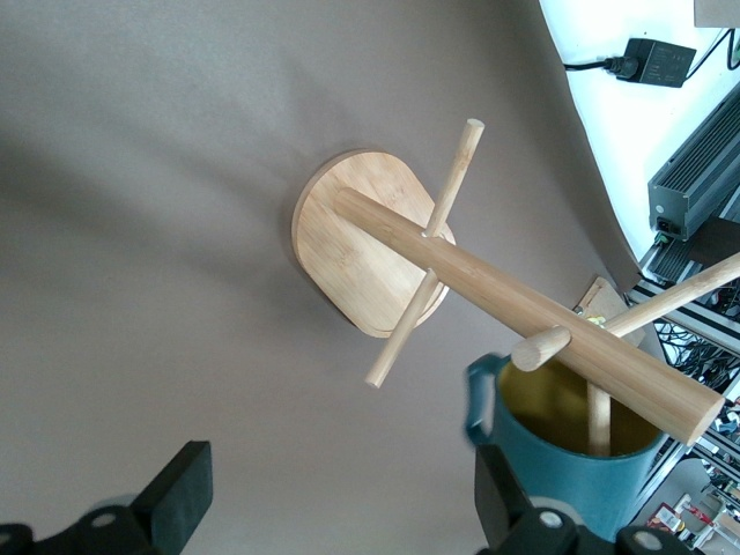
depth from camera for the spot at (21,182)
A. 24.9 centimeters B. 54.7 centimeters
A
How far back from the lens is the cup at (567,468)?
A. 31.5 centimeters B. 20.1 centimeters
B
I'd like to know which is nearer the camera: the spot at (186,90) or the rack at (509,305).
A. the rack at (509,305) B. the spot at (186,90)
A
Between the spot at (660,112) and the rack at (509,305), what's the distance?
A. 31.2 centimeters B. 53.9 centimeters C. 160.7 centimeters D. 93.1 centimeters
B
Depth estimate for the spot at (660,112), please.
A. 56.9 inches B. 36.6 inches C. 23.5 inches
C
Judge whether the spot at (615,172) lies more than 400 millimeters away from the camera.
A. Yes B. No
A
